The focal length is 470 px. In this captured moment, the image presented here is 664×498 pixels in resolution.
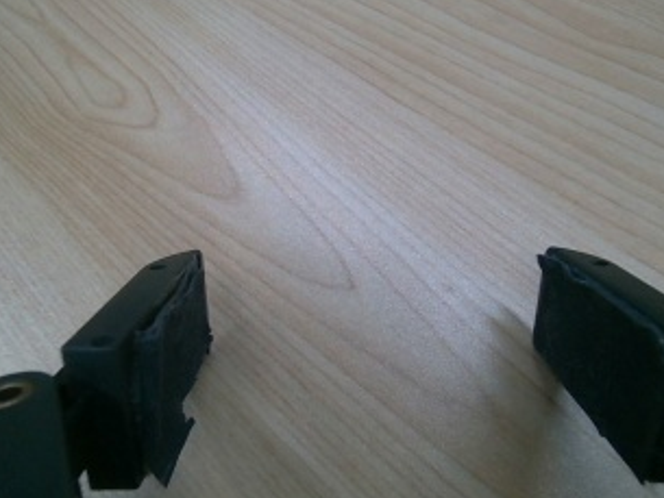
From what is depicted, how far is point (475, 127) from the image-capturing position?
0.166 meters

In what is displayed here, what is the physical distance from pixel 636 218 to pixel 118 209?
0.164 meters

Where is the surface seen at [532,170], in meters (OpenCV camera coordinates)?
(0.067, -0.026, 0.158)

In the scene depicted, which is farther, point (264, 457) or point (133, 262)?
point (133, 262)

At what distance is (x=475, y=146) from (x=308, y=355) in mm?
91

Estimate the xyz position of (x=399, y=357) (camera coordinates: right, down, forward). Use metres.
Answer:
(0.018, 0.029, 0.128)

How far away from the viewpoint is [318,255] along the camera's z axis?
5.58 inches

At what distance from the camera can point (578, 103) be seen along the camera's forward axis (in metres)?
0.172

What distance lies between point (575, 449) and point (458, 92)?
122 mm

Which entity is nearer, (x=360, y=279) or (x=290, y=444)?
(x=290, y=444)

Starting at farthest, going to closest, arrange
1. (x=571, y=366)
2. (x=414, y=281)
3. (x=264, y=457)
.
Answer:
(x=414, y=281)
(x=264, y=457)
(x=571, y=366)

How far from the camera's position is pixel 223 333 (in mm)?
131

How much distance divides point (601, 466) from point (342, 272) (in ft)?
0.270

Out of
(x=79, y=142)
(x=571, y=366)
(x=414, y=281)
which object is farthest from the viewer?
(x=79, y=142)

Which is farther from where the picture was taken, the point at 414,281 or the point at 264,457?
the point at 414,281

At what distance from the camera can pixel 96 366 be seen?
0.208 ft

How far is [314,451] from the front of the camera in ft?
0.386

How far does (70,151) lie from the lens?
15.9 cm

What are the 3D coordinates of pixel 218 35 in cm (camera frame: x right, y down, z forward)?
(-4.5, -8.5, 18.7)

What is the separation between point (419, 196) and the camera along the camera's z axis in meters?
0.152

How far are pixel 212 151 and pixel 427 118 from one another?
0.076 m

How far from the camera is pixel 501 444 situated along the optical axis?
0.389ft

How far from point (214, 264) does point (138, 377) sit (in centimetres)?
7.5
